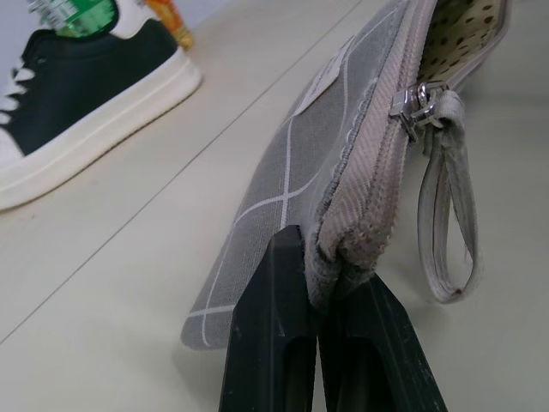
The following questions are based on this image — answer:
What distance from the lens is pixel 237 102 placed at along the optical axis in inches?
11.69

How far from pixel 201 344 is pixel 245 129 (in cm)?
16.8

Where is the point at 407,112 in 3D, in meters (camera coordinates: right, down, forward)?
(0.027, -0.019, 0.069)

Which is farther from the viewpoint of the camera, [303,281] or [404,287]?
[404,287]

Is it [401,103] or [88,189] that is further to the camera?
[88,189]

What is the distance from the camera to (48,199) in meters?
0.315

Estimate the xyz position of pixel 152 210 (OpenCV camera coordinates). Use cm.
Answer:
(-8.2, 0.2, 22.7)

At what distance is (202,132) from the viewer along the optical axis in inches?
11.11

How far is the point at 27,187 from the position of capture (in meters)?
0.316

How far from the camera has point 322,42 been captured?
1.034 ft

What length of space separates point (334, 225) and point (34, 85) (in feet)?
1.140

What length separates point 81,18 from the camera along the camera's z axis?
0.299 metres

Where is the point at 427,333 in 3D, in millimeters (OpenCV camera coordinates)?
(47, 39, 104)

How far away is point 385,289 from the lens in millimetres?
66

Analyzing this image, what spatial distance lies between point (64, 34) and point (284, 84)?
0.680 ft

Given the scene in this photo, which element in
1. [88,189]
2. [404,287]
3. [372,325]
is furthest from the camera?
[88,189]

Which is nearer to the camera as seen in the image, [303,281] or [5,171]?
[303,281]

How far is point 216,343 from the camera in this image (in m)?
0.125

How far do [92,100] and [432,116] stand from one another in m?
0.332

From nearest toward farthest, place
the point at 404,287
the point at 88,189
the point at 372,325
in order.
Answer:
1. the point at 372,325
2. the point at 404,287
3. the point at 88,189

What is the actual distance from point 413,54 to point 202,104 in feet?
0.899

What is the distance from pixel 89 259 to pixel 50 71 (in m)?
0.195

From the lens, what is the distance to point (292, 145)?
143 millimetres
